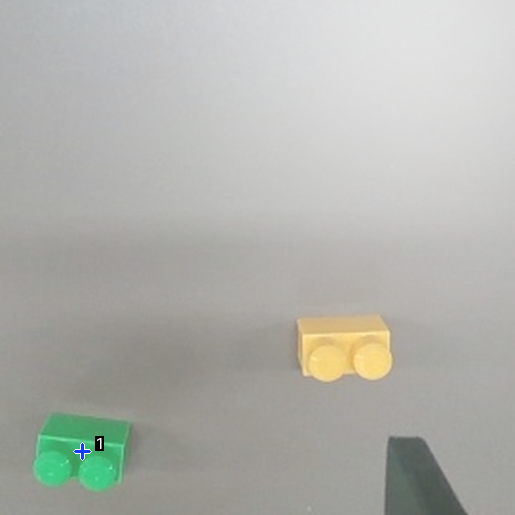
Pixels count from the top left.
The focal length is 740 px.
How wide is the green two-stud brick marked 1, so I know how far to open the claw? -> Around 6.4 cm.
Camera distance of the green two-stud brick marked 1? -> Around 52.7 cm.
